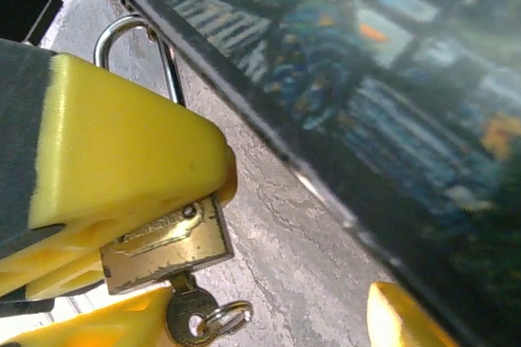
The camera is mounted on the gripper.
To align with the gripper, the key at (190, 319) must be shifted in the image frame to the right.
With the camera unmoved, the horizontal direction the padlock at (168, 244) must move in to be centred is right.
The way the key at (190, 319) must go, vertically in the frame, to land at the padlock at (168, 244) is up.
